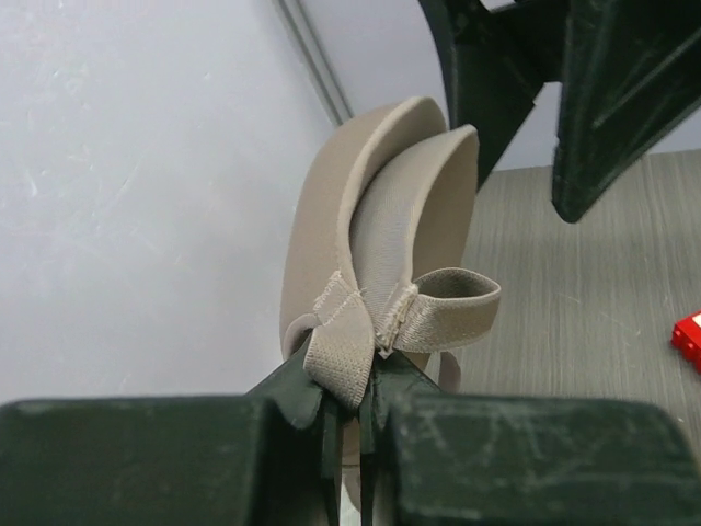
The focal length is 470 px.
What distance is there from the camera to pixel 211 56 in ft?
1.747

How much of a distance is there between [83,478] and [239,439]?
0.010 metres

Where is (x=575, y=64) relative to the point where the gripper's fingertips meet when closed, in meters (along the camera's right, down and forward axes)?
(0.081, -0.090, 0.019)

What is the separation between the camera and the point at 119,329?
428 millimetres

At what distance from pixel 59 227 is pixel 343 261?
357 mm

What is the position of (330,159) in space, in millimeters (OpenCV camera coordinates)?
(-6, -32, 148)

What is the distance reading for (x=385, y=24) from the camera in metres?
0.642

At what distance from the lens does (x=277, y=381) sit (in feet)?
0.292

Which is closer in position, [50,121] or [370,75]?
[50,121]

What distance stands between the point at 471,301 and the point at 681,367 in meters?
0.460

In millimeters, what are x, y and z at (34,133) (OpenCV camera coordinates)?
(-246, -101, 370)

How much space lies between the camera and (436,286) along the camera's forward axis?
4.83 inches

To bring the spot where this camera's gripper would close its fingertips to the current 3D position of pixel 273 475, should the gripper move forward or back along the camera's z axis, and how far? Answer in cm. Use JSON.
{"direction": "back", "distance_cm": 11.0}

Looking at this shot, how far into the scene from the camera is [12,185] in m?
0.355

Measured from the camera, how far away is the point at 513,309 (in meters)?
0.569

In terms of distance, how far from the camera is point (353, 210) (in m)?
0.131

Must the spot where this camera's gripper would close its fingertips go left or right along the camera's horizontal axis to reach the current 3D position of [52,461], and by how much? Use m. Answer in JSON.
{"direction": "left", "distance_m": 0.020}

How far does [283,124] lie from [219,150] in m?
0.136

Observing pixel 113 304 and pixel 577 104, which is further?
pixel 113 304

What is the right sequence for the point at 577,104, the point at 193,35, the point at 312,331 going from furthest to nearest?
the point at 193,35, the point at 577,104, the point at 312,331

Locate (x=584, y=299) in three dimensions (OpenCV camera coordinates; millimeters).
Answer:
(270, 42, 539)

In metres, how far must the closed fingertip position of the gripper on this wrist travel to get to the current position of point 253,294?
0.453

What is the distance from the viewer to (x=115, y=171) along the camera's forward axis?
428mm

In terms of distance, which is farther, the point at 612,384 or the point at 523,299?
the point at 523,299

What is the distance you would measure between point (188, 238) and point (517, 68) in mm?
371

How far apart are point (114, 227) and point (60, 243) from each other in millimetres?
51

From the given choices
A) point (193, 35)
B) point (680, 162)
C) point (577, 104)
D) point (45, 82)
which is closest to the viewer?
point (577, 104)
